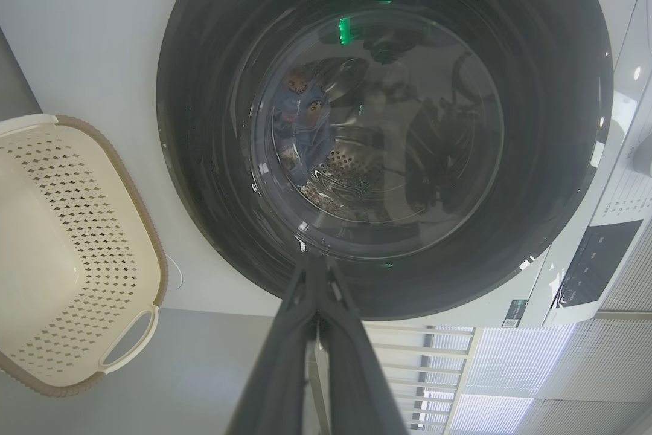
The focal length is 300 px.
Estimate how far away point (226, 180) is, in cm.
36.6
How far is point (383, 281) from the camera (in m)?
0.41
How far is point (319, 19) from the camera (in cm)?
29.2
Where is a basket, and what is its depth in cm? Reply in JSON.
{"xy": [52, 264], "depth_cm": 42.1}
